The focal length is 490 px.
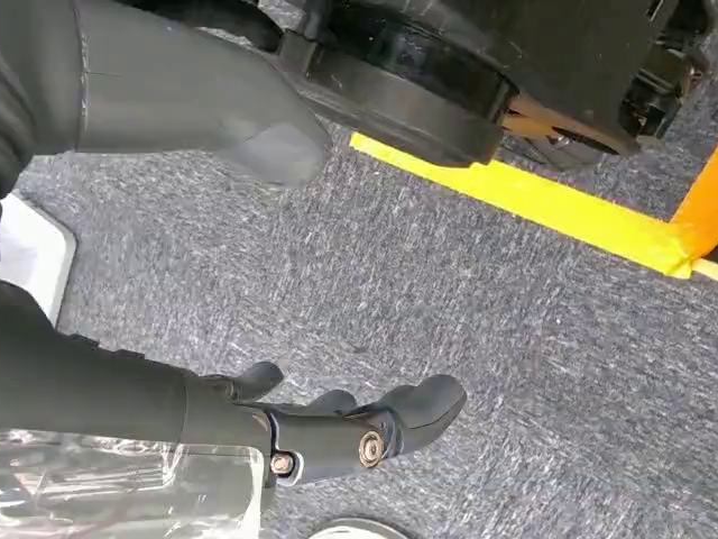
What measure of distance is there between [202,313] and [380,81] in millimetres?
871

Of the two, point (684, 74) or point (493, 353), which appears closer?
point (684, 74)

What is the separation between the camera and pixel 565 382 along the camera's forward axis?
0.715 m

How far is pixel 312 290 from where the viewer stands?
0.869 m

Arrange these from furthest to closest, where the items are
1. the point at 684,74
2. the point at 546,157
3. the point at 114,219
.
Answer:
the point at 114,219
the point at 546,157
the point at 684,74

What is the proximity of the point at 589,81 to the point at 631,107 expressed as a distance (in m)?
0.074

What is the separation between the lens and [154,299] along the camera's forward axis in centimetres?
103.3

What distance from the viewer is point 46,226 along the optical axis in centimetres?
112.2

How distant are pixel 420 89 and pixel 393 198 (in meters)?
0.598

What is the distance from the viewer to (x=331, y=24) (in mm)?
200

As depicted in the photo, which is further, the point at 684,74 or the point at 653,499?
the point at 653,499

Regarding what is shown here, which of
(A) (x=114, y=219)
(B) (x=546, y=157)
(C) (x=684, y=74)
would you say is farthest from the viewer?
(A) (x=114, y=219)

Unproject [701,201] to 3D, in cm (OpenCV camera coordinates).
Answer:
(42.4, -8.4, 62.0)

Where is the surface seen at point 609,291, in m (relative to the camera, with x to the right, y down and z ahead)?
(0.341, 0.030, 0.677)

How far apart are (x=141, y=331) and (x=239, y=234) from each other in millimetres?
360

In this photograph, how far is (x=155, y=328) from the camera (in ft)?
3.420

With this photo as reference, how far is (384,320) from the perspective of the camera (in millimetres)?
818

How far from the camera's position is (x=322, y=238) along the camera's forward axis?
33.41 inches

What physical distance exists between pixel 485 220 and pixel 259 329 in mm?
465

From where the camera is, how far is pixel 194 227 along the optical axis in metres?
0.966

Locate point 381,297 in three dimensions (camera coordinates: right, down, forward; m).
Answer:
(0.038, 0.046, 0.816)

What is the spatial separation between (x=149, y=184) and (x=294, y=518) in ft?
2.430

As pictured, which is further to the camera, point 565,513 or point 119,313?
point 119,313
